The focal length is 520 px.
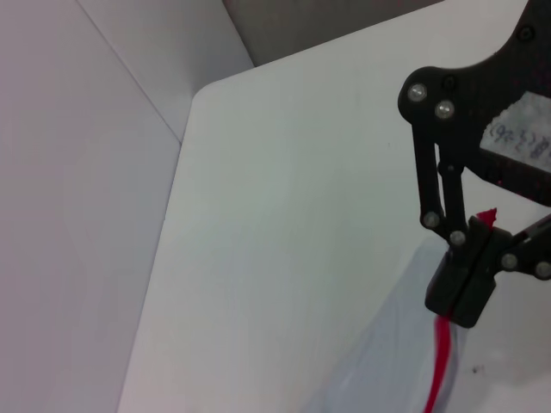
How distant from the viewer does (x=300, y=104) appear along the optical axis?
25.06 inches

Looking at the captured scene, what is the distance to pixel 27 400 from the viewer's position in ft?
1.275

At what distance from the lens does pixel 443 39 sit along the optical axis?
23.37 inches

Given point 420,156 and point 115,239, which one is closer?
point 420,156

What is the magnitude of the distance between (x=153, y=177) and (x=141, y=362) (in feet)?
0.702

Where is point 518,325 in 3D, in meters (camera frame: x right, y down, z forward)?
(0.172, 0.081, 0.366)

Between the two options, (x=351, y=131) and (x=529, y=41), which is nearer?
(x=529, y=41)

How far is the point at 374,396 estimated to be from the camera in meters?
0.379

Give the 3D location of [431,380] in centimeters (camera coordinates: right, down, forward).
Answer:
(11.2, 12.0, 36.8)

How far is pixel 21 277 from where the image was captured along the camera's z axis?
406mm

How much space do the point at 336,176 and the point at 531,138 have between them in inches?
15.88

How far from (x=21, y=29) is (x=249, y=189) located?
0.264m

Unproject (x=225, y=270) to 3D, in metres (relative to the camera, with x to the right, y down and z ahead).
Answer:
(-0.043, 0.061, 0.518)

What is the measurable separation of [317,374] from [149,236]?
10.12 inches

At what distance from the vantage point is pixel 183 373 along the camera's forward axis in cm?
46.3

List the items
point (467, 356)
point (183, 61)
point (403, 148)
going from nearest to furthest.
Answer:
point (467, 356) → point (403, 148) → point (183, 61)

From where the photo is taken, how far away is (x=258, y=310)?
47.1 centimetres

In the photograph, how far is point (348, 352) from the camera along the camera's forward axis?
1.339 ft

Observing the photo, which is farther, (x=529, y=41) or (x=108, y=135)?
(x=108, y=135)

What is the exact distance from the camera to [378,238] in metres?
0.461

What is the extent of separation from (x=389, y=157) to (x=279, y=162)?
12.8 cm

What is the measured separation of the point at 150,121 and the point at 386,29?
31.2 cm

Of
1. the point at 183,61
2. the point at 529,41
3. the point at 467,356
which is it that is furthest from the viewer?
the point at 183,61
